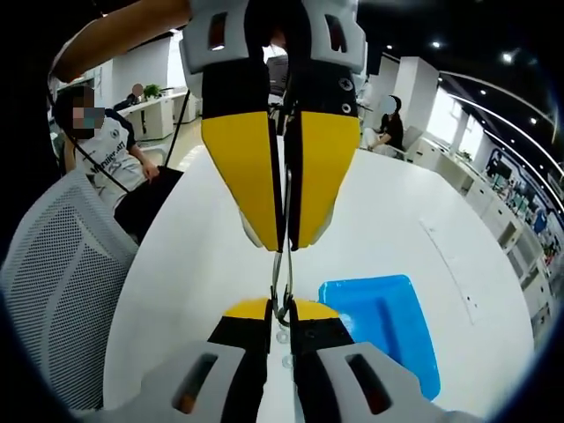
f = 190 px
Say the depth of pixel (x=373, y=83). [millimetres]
Estimated at 3180mm.

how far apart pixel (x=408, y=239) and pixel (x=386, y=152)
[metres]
Around 2.019m, point to point.

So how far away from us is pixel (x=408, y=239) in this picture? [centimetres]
It's 31.8cm away.

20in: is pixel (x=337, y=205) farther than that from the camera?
No.

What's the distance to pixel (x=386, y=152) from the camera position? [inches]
74.7in from the camera.

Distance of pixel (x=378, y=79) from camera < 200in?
Yes.

